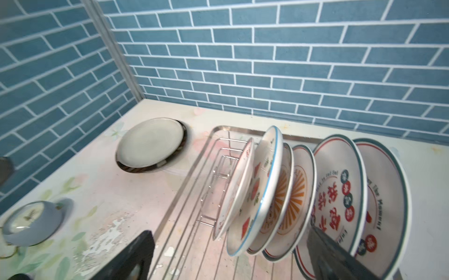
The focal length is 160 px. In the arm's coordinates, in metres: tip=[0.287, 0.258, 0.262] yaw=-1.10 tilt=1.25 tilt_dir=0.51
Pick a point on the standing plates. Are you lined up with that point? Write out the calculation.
Standing plates: pixel (267, 194)
Spot straight below the gripper: below the picture
Gap right in the picture: about 0.038 m
Gap up in the picture: about 0.058 m
Picture right, in the arm's axes = (cos(yaw), sin(yaw)) = (cos(-1.10), sin(-1.10)) = (0.454, -0.891)
Picture up, in the arm's axes = (-sin(yaw), cos(yaw)) = (0.891, 0.454)
Move = gap right * picture right + gap up * picture up = 0.038 * (0.454, -0.891) + 0.058 * (0.891, 0.454) = (0.069, -0.008) m
New position = tip + move = (0.287, 0.258) + (0.069, -0.008) = (0.356, 0.250) m
Distance to move = sqrt(0.069^2 + (-0.008)^2) = 0.069 m
Lined up (within 0.02 m)? 0.069 >= 0.02, so no
